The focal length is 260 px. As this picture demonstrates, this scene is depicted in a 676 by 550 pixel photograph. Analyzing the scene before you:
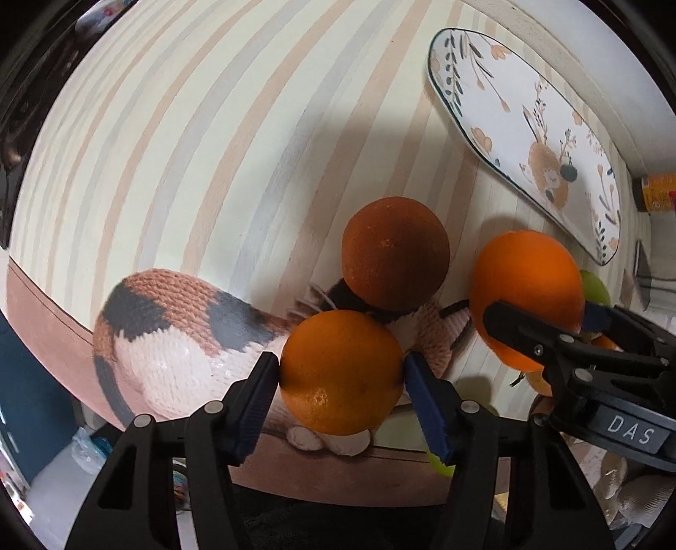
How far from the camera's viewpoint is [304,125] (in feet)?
0.51

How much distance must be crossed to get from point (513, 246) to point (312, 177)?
13.4 cm

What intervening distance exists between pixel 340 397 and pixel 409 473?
0.18m

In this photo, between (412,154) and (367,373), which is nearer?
(367,373)

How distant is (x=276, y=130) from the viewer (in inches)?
6.06

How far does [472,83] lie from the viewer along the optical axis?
153mm

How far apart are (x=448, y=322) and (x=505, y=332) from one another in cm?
6.9

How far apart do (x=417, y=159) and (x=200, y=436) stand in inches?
7.86

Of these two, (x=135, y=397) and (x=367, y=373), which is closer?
(x=367, y=373)

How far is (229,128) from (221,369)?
175mm

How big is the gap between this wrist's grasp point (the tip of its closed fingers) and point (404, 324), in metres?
0.07

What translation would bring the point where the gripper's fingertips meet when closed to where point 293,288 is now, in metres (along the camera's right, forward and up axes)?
(-0.030, 0.038, 0.034)

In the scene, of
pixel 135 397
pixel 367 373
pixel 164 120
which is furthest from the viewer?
pixel 135 397

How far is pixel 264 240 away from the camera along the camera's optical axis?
6.39 inches

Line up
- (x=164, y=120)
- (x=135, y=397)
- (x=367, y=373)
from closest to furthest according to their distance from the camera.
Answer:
(x=367, y=373)
(x=164, y=120)
(x=135, y=397)

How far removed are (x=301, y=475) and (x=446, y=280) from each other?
0.678 ft

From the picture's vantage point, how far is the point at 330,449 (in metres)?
0.18

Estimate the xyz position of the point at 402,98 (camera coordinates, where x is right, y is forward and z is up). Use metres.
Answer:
(0.049, 0.161, 0.149)

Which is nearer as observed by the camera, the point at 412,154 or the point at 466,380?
the point at 412,154

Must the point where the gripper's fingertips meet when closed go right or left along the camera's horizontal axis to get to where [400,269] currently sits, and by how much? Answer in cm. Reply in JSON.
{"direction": "right", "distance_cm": 3.0}

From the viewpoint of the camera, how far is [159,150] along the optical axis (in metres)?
0.14

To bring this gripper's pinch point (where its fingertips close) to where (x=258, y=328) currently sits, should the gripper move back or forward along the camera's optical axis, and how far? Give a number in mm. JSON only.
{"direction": "forward", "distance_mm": 38}

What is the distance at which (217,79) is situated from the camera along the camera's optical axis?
141 mm

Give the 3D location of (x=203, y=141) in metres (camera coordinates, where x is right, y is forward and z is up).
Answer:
(-0.099, 0.148, 0.105)

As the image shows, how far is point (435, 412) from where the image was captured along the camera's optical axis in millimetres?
73

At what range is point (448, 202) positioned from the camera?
17.4 centimetres

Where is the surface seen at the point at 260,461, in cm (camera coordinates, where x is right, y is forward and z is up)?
(-6.9, 18.0, -15.0)
